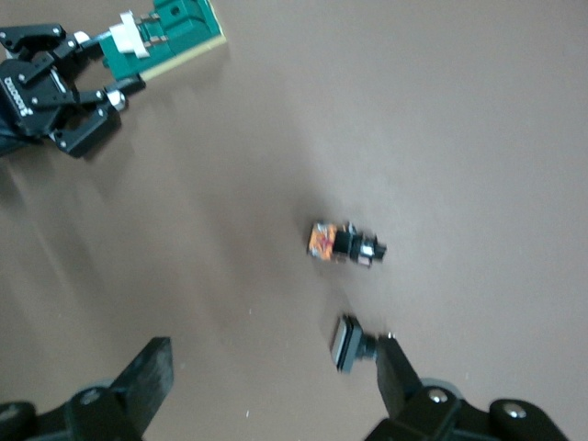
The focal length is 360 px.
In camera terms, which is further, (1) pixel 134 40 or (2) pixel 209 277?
(2) pixel 209 277

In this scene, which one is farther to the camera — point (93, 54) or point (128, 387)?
point (93, 54)

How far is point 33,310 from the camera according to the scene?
1.391ft

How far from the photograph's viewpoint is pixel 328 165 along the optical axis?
37.7cm

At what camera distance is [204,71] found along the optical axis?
0.381 m

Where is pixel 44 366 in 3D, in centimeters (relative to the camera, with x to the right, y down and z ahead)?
(-30.7, 17.6, 42.9)

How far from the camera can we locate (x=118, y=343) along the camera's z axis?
1.368ft

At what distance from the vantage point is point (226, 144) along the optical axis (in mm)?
385

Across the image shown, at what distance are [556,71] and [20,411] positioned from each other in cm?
46.5

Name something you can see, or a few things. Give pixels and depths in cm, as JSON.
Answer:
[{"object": "push-button", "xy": [348, 342], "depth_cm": 35.9}, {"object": "switch", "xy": [347, 243], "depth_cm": 35.2}]

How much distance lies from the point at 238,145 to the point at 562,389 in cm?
43.2

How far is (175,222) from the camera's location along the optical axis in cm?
39.8

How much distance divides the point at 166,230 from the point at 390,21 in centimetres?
32.5

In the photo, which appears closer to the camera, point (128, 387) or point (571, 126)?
point (128, 387)

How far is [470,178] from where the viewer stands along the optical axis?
14.36 inches

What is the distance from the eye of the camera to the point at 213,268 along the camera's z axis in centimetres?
39.8

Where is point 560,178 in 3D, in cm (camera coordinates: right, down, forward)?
(26.8, -4.4, 35.7)

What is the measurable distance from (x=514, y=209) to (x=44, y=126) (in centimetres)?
48.1
